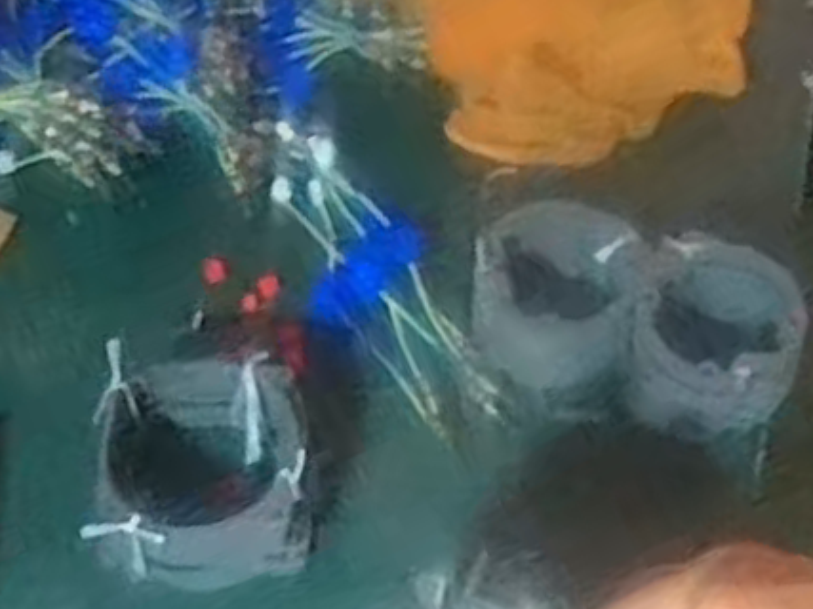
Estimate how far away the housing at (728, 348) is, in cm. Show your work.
Edge pixels: (709, 234), (709, 437)
True span ≈ 12.6 cm
Apparent span = 437 − 234 = 203 px
Focal length ≈ 1290 px
Depth = focal length × true span / apparent span = 1290 × 12.6 / 203 = 80.1 cm
